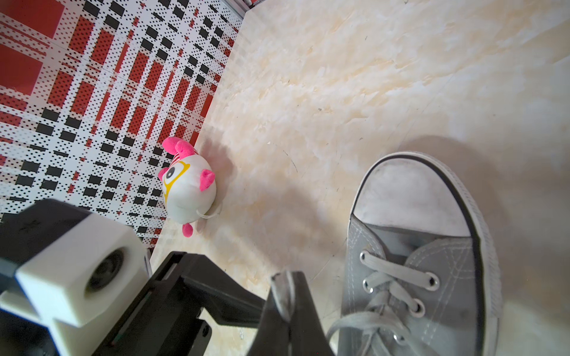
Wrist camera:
I need to point straight at the grey sneaker. How much left/right, how much up/down in millimetres? Use signs: + is right and down.
=> [78, 25]
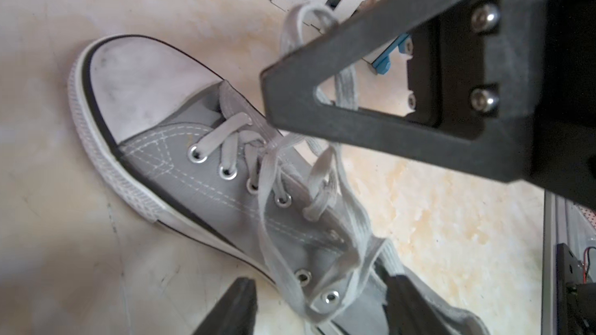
I need to point straight at the grey canvas shoe. How much left/right, how much up/down in millimetres? Use signs: + is right and down.
=> [-63, -21]
